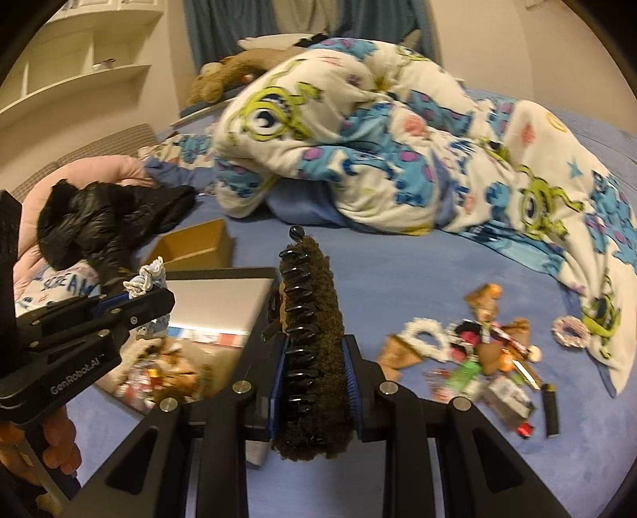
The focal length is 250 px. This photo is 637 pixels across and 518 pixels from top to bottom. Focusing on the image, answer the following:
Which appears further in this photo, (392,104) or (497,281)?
(392,104)

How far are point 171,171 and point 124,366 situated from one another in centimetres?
115.5

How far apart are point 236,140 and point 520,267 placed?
0.658 m

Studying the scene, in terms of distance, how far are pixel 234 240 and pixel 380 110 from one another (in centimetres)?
52.0

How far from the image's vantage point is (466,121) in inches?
17.51

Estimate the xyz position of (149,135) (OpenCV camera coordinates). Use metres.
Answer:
(-1.130, -0.959, 1.188)

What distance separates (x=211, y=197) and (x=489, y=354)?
1190 millimetres

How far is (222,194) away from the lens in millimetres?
670

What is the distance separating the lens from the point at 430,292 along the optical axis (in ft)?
1.214

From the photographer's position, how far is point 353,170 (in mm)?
462

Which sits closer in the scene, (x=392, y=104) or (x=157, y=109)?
(x=392, y=104)

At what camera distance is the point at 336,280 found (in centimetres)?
43.8

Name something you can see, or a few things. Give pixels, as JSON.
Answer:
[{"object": "pink-and-white scrunchie", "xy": [571, 332]}, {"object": "black lighter", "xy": [551, 414]}]

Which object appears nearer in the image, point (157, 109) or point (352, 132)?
point (352, 132)

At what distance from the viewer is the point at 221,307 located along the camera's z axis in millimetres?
341

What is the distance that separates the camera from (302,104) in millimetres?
416

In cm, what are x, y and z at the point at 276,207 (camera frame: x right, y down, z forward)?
(-10.4, -18.6, 64.6)

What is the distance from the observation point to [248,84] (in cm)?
94.8
